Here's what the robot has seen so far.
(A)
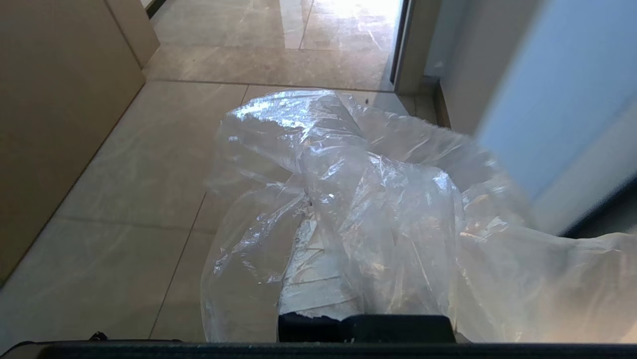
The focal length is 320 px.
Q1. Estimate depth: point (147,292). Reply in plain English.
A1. Somewhere near 75.7 cm.

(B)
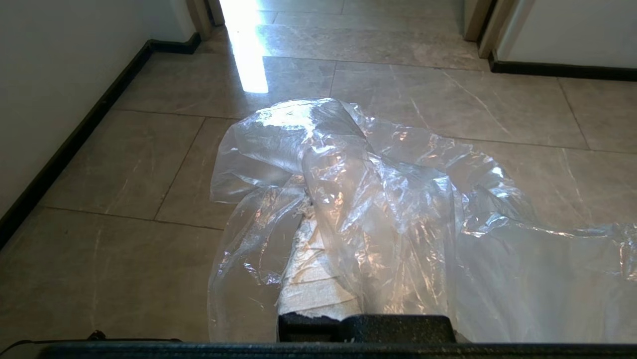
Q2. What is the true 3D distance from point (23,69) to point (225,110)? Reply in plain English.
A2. My estimate is 53.3 cm.

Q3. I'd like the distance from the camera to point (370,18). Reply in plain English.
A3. 145.9 cm from the camera.

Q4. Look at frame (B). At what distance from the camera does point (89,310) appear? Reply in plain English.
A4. About 73.1 cm from the camera.

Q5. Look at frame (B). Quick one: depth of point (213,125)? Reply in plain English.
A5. About 107.5 cm.

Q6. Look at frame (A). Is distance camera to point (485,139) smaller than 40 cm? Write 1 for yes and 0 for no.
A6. 0

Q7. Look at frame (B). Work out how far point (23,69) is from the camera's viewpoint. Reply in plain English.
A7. Approximately 84.9 cm.

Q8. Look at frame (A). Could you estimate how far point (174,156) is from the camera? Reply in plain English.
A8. 100.8 cm.

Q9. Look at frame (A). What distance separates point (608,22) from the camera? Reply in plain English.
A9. Maybe 39.0 cm.

